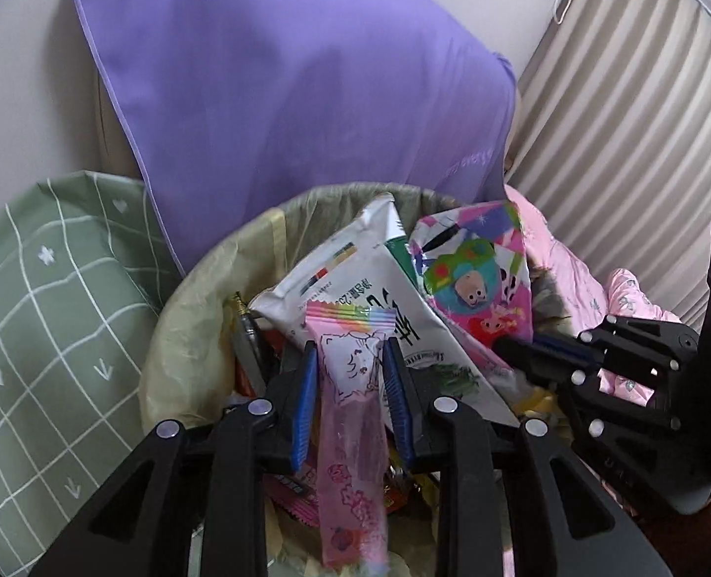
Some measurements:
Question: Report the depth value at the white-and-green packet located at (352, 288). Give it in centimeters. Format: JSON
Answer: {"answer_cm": 13.6}

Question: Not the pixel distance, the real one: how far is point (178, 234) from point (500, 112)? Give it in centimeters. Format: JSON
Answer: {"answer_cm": 72.9}

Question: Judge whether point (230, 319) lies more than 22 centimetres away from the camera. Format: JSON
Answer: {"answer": false}

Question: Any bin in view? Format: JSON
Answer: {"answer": true}

